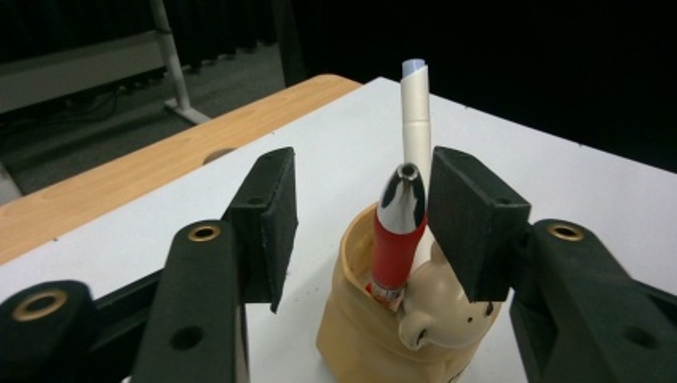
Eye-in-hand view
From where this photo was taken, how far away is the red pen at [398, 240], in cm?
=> About 7.3 cm.
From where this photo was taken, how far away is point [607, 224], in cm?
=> About 26.8 cm.
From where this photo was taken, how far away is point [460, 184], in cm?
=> About 8.8 cm.
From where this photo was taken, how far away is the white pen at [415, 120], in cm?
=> About 15.5 cm.
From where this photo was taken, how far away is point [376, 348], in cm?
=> About 13.1 cm.
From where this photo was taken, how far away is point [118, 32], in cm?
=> About 170.8 cm.
